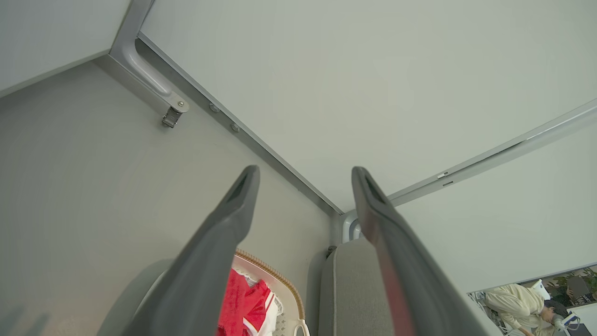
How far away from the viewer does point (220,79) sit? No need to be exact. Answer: 26 inches.
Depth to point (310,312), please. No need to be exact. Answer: 27 inches.
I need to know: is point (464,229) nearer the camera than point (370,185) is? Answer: No.
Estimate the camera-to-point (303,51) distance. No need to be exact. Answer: 23 inches.
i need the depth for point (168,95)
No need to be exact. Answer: 23 inches.
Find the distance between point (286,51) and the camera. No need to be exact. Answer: 23 inches.
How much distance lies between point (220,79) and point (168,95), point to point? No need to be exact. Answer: 6 inches.
